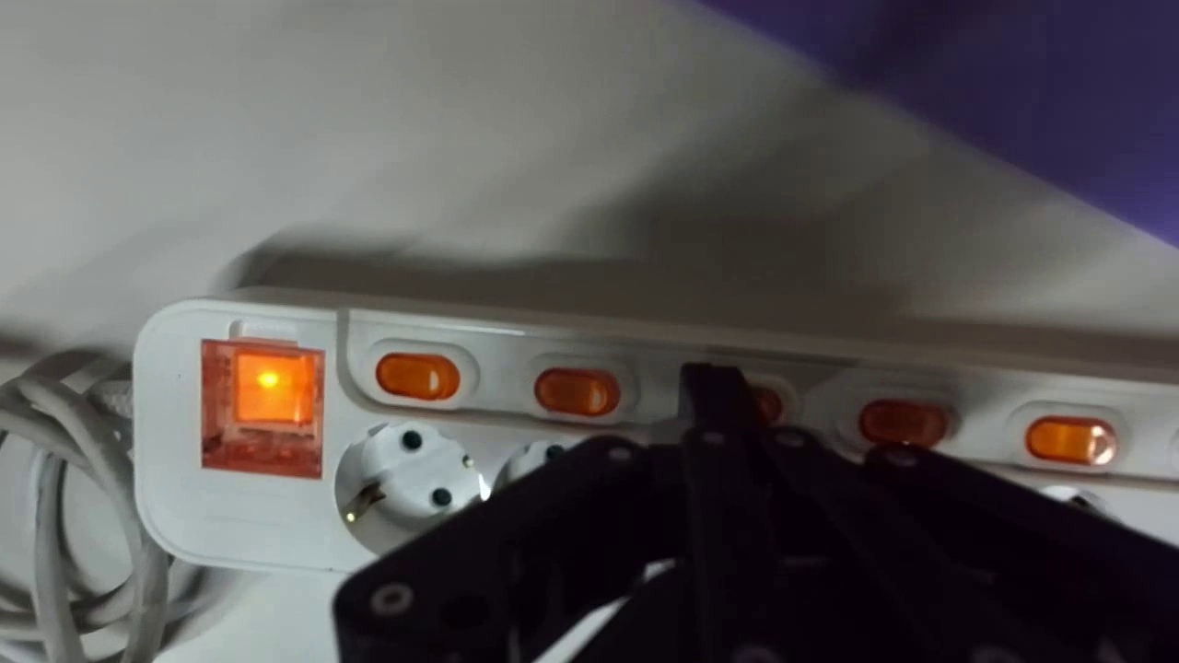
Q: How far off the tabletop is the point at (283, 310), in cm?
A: about 4.4 cm
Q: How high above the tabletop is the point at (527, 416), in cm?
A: about 4.4 cm
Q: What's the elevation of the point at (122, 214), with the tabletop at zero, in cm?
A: about 0.0 cm
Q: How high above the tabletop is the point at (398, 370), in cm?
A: about 4.4 cm
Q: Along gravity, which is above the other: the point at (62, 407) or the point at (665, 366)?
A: the point at (665, 366)
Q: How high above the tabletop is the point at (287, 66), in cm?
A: about 0.0 cm
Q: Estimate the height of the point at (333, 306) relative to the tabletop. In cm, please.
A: about 4.2 cm
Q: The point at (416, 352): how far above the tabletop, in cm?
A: about 4.4 cm
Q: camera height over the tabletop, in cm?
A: about 20.8 cm
